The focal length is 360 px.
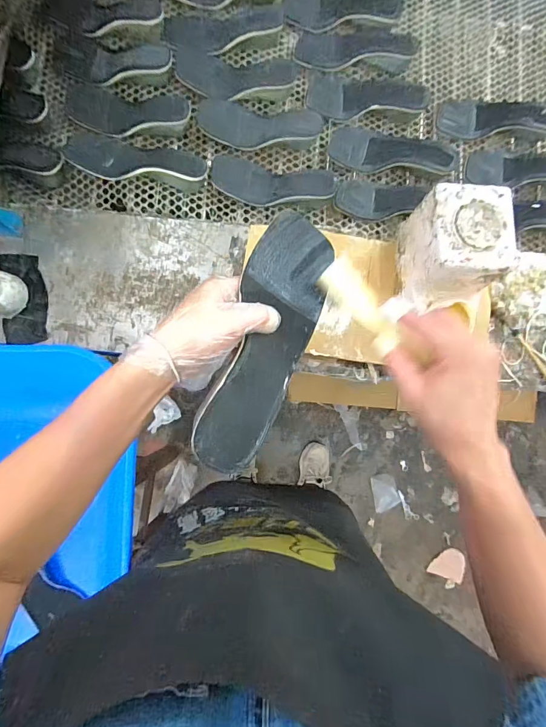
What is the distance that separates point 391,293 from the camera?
0.558 meters

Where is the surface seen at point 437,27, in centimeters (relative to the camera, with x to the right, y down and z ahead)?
(31.9, -65.2, 70.7)

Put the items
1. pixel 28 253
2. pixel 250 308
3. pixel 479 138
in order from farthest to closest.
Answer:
1. pixel 479 138
2. pixel 28 253
3. pixel 250 308

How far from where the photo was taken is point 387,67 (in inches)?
26.99

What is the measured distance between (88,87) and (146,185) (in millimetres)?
216

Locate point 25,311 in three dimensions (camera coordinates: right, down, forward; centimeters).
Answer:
(-40.9, -8.6, 60.1)

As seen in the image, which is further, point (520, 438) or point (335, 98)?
point (520, 438)

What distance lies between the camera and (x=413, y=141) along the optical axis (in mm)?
678

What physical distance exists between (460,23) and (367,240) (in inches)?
21.61

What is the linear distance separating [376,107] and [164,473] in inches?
45.86

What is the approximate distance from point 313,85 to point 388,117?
0.151 meters

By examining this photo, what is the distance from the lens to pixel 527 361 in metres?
0.629

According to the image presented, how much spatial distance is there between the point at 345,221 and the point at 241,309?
44.7 centimetres

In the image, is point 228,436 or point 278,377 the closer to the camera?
point 228,436

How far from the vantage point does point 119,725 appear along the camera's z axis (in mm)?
151

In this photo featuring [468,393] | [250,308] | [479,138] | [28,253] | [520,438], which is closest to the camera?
[468,393]

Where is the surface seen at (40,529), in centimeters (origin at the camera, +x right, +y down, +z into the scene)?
(-16.6, 11.9, 26.1)

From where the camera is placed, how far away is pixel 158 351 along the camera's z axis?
10.38 inches

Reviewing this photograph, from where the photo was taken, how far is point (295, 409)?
1321 millimetres

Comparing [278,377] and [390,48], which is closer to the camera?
[278,377]

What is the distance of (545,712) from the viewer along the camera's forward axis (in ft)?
0.771

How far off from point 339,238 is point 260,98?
1.121 feet

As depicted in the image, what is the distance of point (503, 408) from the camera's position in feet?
4.461
